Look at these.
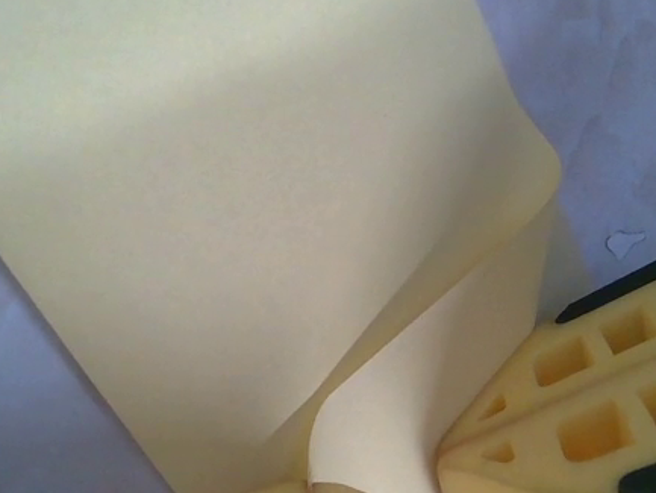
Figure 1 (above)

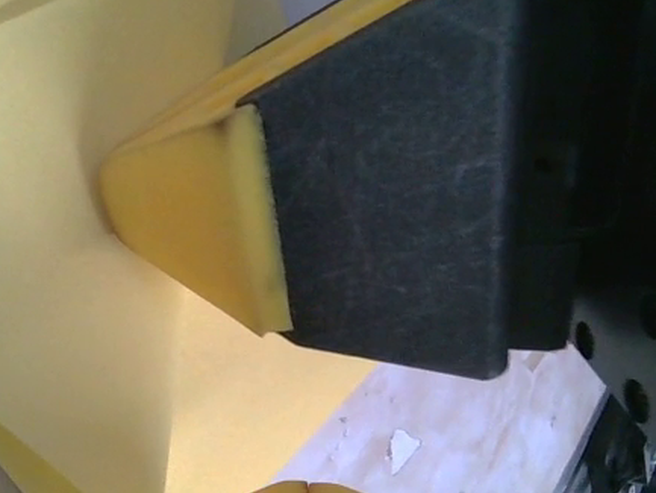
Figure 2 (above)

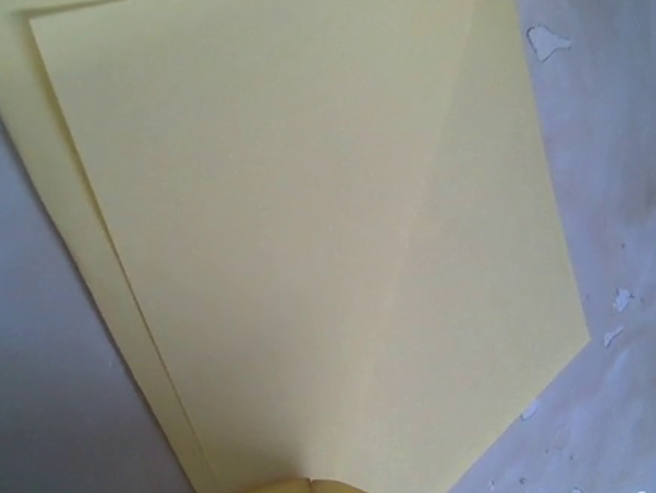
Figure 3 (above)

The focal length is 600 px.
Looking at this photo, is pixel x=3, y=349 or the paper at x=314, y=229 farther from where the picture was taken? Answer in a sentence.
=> Of the pair pixel x=3, y=349 and the paper at x=314, y=229, the one farther out is the paper at x=314, y=229.
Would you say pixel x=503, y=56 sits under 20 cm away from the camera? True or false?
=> True
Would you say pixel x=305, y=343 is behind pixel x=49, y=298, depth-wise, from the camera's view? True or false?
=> True
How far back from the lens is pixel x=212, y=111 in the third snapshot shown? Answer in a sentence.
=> The camera depth at pixel x=212, y=111 in the third snapshot shown is 8.0 cm.
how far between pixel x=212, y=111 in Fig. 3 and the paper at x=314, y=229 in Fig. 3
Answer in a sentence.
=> The real-world distance between pixel x=212, y=111 in Fig. 3 and the paper at x=314, y=229 in Fig. 3 is approximately 2.3 cm.
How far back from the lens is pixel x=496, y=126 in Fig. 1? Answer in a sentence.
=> The range from the camera to pixel x=496, y=126 in Fig. 1 is 12.3 cm.
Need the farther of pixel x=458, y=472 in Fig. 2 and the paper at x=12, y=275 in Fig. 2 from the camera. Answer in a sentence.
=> Ranking pixel x=458, y=472 in Fig. 2 and the paper at x=12, y=275 in Fig. 2 by depth, the farther comes out as pixel x=458, y=472 in Fig. 2.
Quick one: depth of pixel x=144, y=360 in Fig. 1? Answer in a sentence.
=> The camera is separated from pixel x=144, y=360 in Fig. 1 by 8.1 cm.
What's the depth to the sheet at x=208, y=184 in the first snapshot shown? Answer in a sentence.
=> The distance from the camera to the sheet at x=208, y=184 in the first snapshot shown is 8.8 cm.
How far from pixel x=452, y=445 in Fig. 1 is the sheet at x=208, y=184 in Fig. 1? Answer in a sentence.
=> The actual distance between the sheet at x=208, y=184 in Fig. 1 and pixel x=452, y=445 in Fig. 1 is close to 6.3 cm.
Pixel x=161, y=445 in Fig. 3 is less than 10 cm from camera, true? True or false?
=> True
